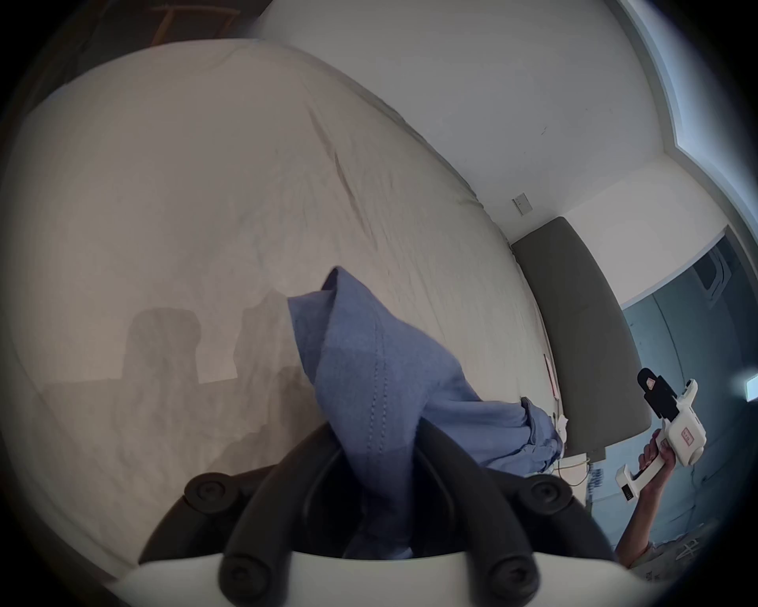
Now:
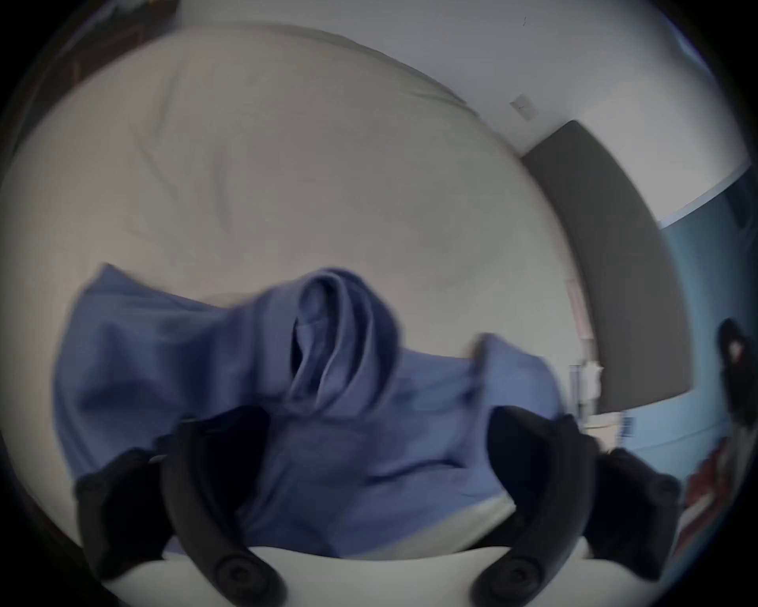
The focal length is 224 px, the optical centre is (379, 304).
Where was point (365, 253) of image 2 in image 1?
[474, 357]
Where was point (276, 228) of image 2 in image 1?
[452, 346]
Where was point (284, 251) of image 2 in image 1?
[457, 358]
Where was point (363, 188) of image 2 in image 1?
[467, 318]
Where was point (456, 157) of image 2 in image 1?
[487, 276]
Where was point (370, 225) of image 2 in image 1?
[473, 342]
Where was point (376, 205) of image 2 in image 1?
[472, 328]
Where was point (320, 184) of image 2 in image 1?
[456, 317]
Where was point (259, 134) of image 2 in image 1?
[425, 273]
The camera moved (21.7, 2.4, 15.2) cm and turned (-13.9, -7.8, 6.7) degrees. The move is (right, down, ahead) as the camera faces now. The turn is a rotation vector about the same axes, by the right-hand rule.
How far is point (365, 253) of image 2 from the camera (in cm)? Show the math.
In image 1: (474, 357)
Lens distortion: too large to triangulate
Estimated depth ~ 17.2 cm
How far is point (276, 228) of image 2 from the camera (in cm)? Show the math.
In image 1: (452, 346)
Lens distortion: too large to triangulate
Estimated depth ~ 13.8 cm
